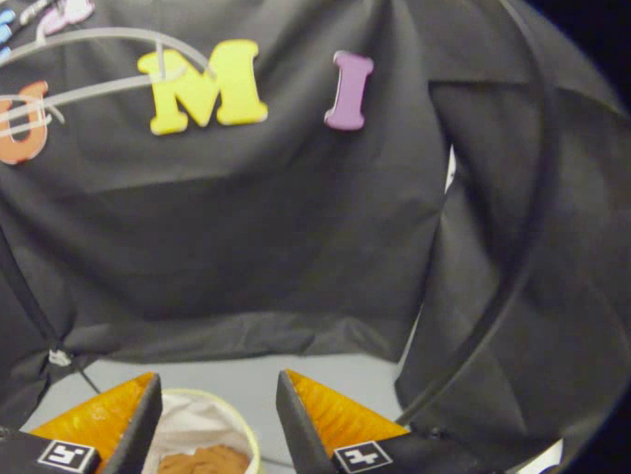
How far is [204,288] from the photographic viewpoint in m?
1.03

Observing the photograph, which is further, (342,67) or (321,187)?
(321,187)

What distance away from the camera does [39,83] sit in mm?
508

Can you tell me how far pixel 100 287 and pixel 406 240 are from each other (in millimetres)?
1170

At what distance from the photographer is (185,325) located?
1.13 m

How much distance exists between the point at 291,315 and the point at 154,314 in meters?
0.60

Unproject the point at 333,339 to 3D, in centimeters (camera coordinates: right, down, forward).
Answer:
(10.5, 53.6, 133.3)

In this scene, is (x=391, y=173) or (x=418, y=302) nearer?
(x=391, y=173)

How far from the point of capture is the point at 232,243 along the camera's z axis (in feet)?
3.19

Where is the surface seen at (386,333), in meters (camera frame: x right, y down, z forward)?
(0.354, 0.482, 1.297)

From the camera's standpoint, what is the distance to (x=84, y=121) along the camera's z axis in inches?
24.85

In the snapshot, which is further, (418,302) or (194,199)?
(418,302)

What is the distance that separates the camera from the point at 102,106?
63.3 centimetres

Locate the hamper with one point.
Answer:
[253,463]

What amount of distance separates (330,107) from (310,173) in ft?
0.83

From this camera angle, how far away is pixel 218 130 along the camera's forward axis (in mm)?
783

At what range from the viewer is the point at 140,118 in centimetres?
69.1

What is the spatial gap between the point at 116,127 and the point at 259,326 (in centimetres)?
106.5
